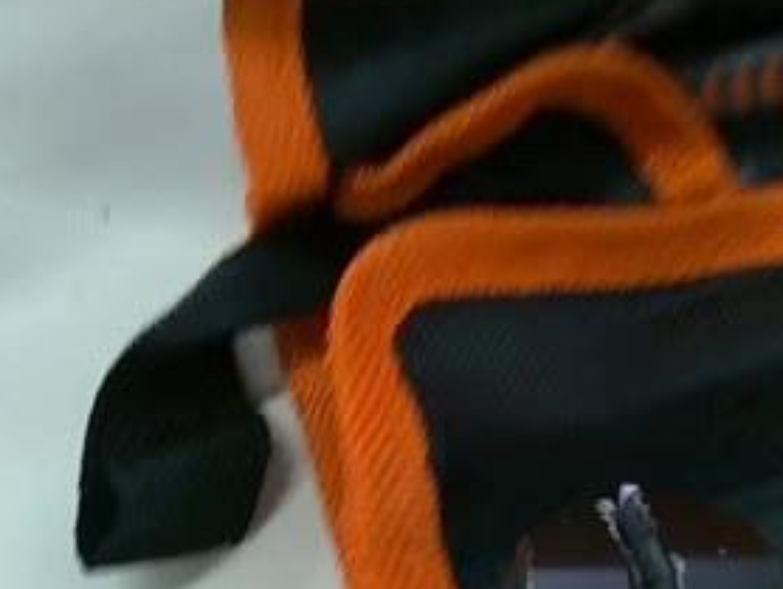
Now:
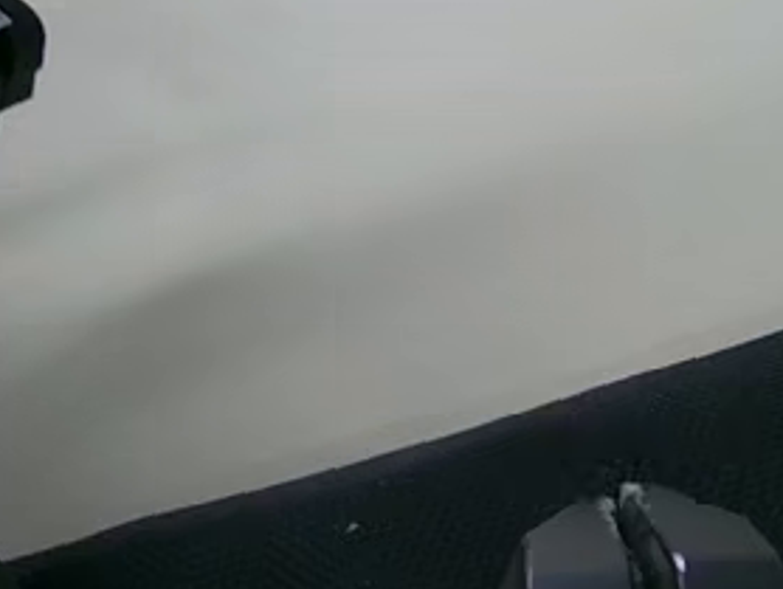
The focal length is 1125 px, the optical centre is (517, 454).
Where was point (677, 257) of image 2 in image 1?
out of view
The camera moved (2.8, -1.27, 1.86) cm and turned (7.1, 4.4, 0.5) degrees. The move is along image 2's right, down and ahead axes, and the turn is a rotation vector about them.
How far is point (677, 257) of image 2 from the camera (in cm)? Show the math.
In image 1: out of view, so can't triangulate
Depth by eye ~ 17.3 cm
